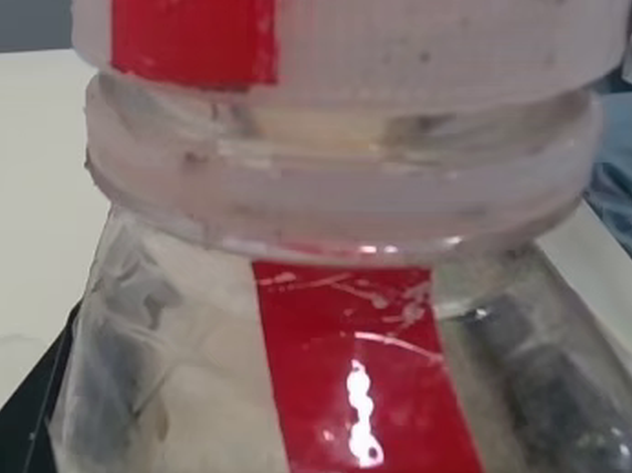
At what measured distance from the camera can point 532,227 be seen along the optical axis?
0.229 ft

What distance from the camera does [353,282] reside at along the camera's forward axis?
64 mm

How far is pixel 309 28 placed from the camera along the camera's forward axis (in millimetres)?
68

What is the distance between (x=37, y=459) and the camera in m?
0.064

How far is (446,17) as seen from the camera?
0.226ft

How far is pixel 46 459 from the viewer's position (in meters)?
0.064

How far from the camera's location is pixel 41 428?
0.066m

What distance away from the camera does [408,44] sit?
69 mm
